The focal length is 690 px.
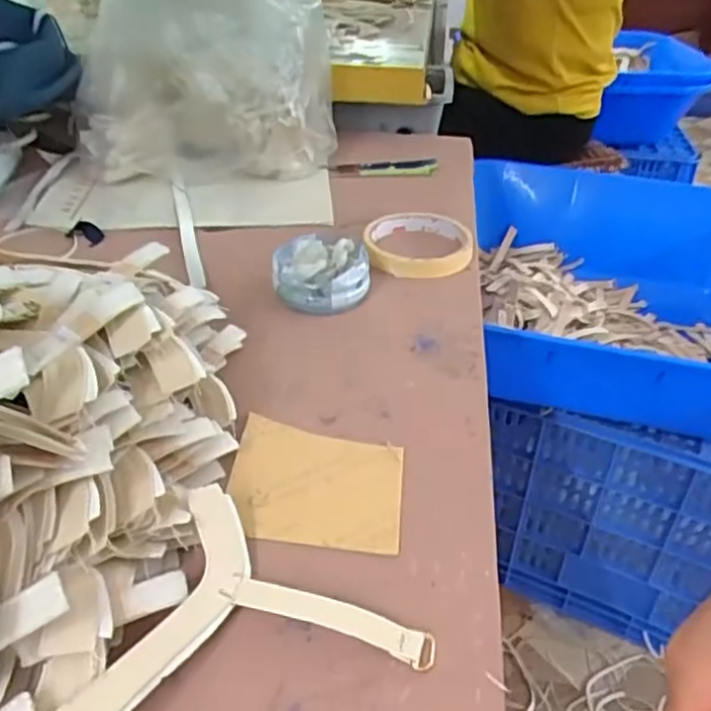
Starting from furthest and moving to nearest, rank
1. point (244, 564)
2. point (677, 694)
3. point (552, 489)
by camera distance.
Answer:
1. point (552, 489)
2. point (244, 564)
3. point (677, 694)

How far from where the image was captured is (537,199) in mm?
1191

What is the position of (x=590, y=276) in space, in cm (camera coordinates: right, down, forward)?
(39.0, -13.1, 114.4)

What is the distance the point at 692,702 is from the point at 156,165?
0.605 metres

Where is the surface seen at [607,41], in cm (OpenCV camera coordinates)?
(39.7, -49.5, 108.5)

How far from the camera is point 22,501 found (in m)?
0.266

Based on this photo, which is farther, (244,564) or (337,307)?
(337,307)

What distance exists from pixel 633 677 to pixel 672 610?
118mm

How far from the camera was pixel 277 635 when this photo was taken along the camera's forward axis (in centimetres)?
29.2

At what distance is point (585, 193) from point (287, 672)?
3.432 feet

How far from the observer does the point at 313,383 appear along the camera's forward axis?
0.432 metres

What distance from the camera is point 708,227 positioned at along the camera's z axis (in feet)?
3.420

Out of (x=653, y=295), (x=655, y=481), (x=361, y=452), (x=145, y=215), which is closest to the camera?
(x=361, y=452)

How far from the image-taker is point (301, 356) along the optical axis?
1.505ft

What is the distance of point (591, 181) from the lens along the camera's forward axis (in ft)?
3.764

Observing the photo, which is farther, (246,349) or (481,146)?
(481,146)

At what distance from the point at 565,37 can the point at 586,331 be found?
1.518ft

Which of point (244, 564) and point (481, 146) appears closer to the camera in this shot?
point (244, 564)

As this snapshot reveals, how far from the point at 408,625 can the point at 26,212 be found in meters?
0.496

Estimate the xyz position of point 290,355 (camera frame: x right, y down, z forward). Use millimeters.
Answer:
(-43, 0, 458)

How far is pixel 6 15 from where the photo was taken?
643 millimetres

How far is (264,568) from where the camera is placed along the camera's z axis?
32.2 cm

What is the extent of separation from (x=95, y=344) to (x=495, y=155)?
973 mm
